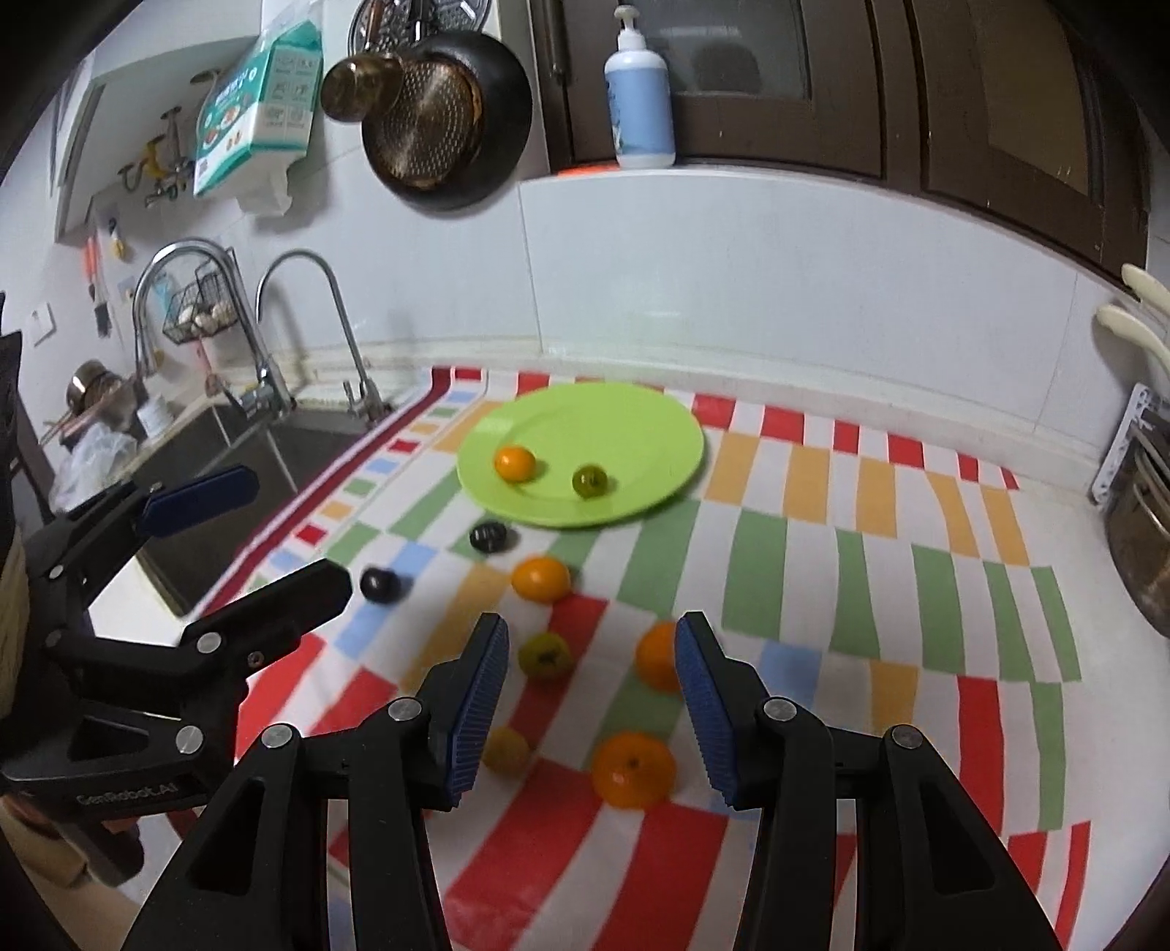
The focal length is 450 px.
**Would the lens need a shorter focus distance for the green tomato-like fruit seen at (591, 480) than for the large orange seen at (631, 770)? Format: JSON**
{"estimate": "no"}

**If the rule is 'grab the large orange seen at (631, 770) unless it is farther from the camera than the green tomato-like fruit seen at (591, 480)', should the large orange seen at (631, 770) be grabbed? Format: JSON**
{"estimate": "yes"}

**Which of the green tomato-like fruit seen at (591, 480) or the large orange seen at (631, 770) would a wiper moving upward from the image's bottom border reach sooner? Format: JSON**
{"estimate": "the large orange"}

